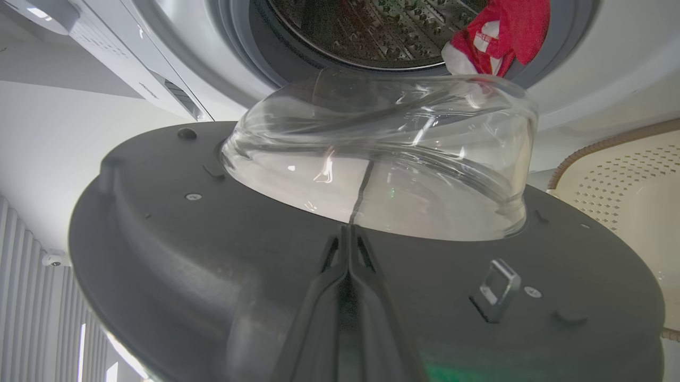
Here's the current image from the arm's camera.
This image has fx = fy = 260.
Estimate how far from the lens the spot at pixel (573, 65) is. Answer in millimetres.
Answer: 259
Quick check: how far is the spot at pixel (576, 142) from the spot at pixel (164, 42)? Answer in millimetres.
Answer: 589
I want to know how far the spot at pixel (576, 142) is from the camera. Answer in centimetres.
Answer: 40.1
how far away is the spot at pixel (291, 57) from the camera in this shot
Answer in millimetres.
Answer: 303
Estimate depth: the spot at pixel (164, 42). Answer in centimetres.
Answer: 28.2
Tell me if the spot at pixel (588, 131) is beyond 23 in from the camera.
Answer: No.
